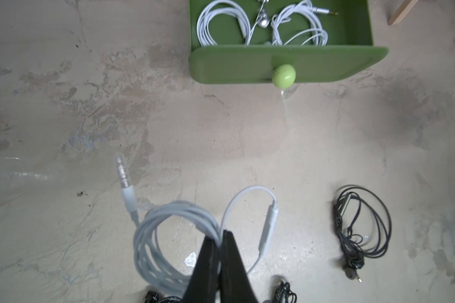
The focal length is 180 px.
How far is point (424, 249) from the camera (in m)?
0.265
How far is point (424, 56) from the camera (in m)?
0.339
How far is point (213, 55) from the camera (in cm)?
15.8
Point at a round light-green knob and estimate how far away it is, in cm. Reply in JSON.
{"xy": [284, 74], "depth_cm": 17.7}
